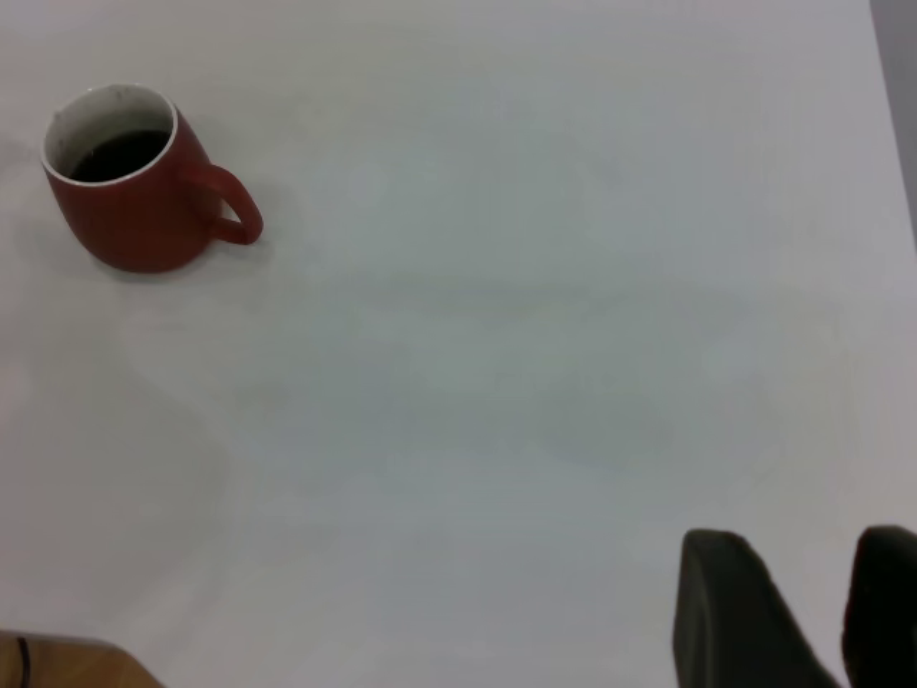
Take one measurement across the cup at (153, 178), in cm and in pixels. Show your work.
Physical size ≈ 9.9 cm
Opposite edges: (79, 242), (198, 140)
Size in pixels = √((198 - 79)² + (242 - 140)²) = 157 px
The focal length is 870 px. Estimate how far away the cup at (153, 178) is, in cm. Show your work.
Depth = focal length · physical size / size in pixels = 870 · 9.9 / 157 = 54.9 cm
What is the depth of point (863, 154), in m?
0.613
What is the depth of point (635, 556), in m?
0.473
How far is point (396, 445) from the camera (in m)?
0.506
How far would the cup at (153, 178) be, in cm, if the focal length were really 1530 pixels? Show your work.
Depth = focal length · physical size / size in pixels = 1530 · 9.9 / 157 = 96.5 cm
